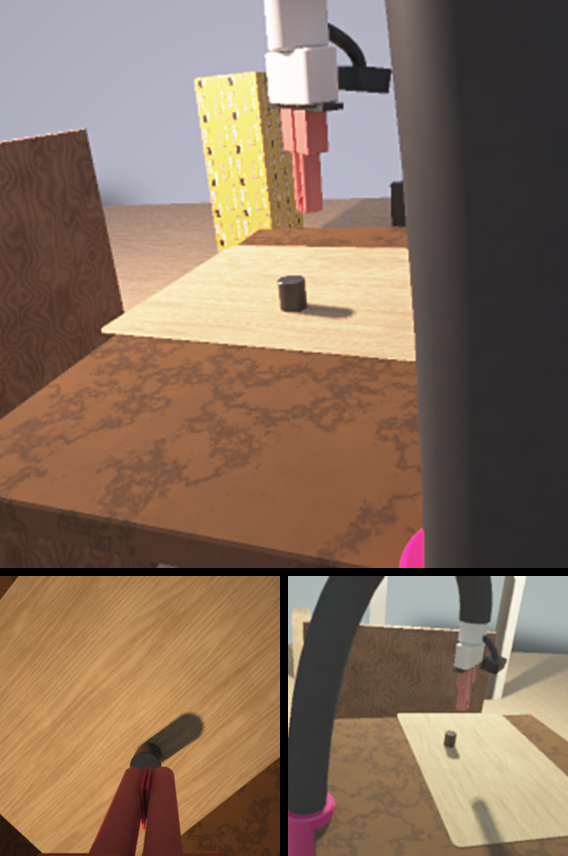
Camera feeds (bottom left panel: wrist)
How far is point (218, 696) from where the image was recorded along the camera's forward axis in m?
0.208

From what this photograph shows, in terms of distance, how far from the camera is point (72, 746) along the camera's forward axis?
0.798 ft

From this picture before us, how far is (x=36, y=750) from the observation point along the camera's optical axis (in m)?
0.251

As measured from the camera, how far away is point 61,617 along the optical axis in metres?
0.221

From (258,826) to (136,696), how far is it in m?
0.208

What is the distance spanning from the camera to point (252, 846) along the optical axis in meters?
0.229

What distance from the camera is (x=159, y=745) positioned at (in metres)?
0.227

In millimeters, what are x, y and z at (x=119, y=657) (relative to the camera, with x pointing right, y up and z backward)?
(-22, 63, -218)

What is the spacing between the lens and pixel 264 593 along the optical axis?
0.611ft

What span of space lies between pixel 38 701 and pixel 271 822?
305 mm

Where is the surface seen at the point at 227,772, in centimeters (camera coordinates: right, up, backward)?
(9.9, -6.5, -21.9)

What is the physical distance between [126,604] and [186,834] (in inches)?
10.68

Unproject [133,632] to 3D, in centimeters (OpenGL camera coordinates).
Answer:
(-0.7, 8.8, -21.2)

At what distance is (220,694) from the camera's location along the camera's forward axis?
0.207m

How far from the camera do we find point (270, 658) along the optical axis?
194mm

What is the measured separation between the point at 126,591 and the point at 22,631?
4.77 inches

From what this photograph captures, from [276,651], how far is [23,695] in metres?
0.279
